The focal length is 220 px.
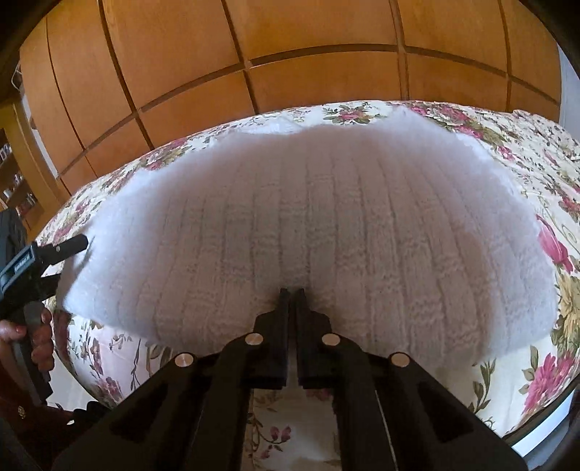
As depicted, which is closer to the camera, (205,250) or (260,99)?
(205,250)

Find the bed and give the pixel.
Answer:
(526, 152)

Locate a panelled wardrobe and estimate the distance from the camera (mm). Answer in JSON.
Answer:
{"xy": [254, 54], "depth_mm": 393}

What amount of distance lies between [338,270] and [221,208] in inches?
3.45

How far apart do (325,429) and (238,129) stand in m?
0.431

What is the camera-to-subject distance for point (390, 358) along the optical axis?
2.50 inches

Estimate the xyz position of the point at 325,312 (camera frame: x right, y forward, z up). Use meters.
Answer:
(0.016, 0.099, -0.032)

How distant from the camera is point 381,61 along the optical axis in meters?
0.368

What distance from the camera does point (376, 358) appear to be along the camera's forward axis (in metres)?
0.068

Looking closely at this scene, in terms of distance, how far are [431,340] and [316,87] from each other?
0.566 m

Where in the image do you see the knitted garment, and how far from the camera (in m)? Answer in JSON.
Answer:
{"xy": [308, 225], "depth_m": 0.125}

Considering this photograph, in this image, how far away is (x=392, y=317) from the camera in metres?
0.090

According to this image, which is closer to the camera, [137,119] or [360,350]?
[360,350]

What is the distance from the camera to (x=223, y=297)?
115mm

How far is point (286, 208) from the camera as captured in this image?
0.133 metres

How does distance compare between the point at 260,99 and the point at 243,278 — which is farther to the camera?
the point at 260,99

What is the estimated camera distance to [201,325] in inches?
4.27

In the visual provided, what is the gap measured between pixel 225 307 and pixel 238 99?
1.858 feet

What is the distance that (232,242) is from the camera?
13.1cm

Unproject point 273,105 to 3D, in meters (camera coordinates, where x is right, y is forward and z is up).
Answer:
(-0.043, 0.499, 0.355)
